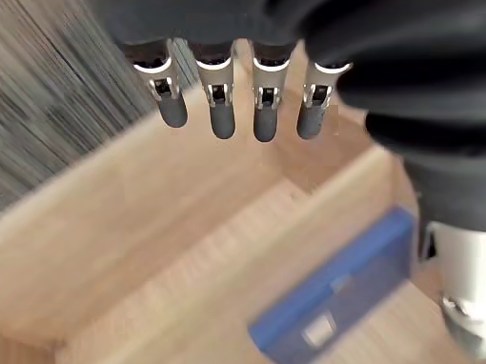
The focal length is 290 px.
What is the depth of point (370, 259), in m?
0.422
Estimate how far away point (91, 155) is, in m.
0.622
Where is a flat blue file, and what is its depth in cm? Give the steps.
Pixel: (333, 295)
Opposite edges: (265, 356), (412, 236)
Apparent size = sqrt((412 - 265)^2 + (356 - 236)^2) = 190 px
Real size ≈ 28.7 cm
Depth = focal length * real size / apparent size = 290 * 28.7 / 190 = 43.8 cm
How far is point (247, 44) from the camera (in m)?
0.565
